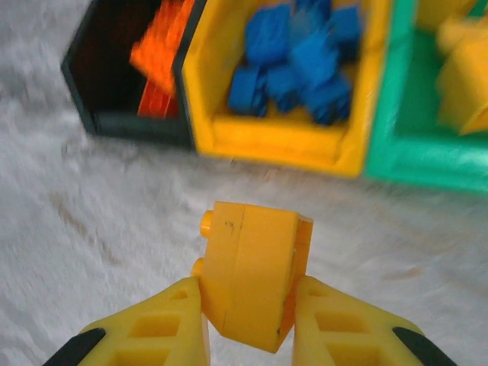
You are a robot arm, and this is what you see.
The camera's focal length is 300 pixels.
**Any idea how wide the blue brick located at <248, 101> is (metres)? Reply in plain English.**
roughly 0.027 metres

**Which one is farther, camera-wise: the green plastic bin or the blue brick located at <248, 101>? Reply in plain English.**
That would be the blue brick.

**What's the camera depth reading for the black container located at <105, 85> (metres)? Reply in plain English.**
About 0.269 metres from the camera.

